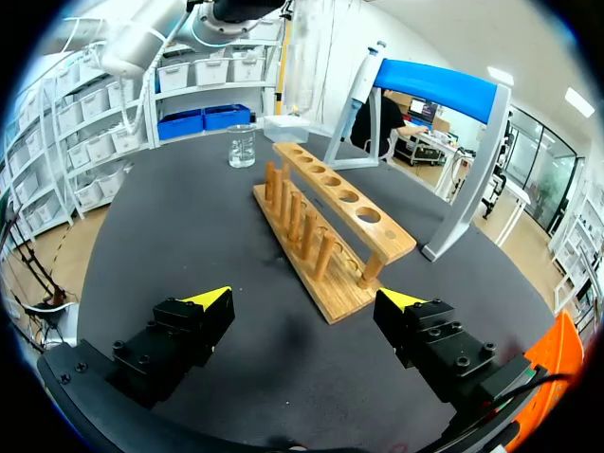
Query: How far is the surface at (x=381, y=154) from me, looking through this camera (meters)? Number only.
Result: 1.57
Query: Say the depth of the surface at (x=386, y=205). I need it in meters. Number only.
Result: 0.34
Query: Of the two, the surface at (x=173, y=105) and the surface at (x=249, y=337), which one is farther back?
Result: surface at (x=173, y=105)
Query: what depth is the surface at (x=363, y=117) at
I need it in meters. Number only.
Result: 1.50
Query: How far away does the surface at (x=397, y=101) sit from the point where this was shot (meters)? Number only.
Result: 2.45
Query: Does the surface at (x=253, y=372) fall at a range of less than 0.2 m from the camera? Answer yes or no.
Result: yes
